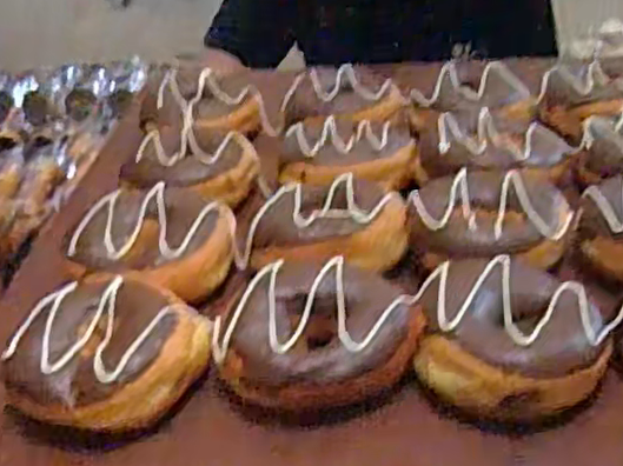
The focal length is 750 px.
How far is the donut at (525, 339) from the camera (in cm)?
38.2
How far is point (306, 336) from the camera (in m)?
0.363
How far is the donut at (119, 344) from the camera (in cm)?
37.7
